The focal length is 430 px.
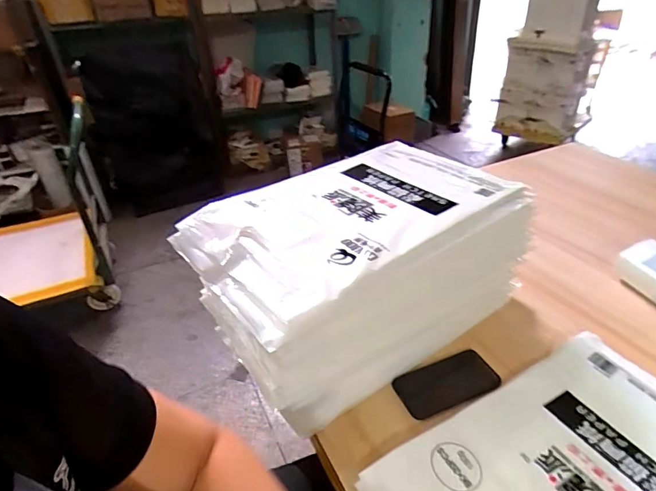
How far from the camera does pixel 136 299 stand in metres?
2.16

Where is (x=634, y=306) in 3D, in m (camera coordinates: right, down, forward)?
(0.561, 0.111, 0.747)

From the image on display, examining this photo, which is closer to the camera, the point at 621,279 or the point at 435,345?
the point at 435,345

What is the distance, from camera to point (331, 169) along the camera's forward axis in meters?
0.74

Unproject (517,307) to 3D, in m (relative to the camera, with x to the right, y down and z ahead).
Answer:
(0.346, 0.114, 0.759)

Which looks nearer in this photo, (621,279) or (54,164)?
(621,279)

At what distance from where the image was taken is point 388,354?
1.927ft

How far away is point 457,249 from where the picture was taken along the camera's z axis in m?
0.57

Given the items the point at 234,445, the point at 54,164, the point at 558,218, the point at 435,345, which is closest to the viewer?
the point at 234,445

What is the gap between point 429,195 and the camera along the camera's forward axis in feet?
2.12

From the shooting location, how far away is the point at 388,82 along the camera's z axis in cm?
227.8

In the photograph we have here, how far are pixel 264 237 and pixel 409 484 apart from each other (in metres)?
0.35

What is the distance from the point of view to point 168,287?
84.75 inches

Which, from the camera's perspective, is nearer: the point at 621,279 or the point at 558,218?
the point at 621,279

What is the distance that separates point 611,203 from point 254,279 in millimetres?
975

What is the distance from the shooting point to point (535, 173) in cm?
114.4

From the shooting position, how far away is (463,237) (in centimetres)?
56.2

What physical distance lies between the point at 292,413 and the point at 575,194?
913 mm

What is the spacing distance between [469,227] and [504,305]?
0.875 ft

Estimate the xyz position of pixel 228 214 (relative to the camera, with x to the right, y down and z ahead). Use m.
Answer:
(-0.143, -0.043, 0.635)

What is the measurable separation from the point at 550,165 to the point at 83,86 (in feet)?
8.01

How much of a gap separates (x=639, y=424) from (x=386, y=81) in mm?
2047

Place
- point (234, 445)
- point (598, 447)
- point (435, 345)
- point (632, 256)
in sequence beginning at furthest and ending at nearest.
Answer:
point (632, 256)
point (435, 345)
point (598, 447)
point (234, 445)
